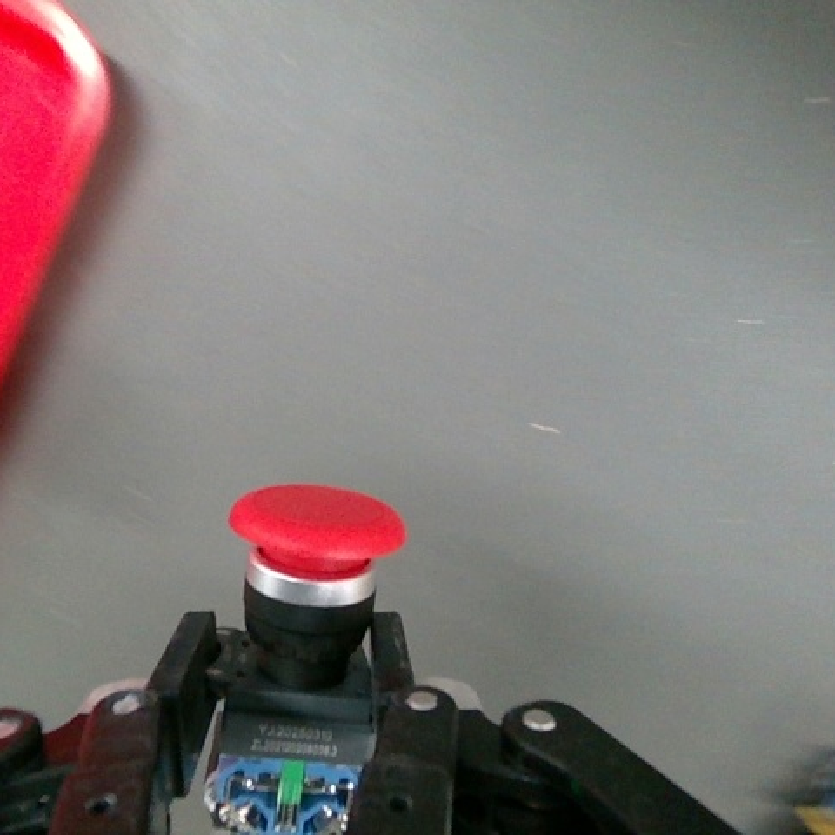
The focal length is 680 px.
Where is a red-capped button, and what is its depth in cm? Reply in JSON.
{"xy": [317, 531], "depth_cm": 13.9}
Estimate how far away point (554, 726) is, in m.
0.106
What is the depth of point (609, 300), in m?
0.312
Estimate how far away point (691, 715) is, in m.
0.350
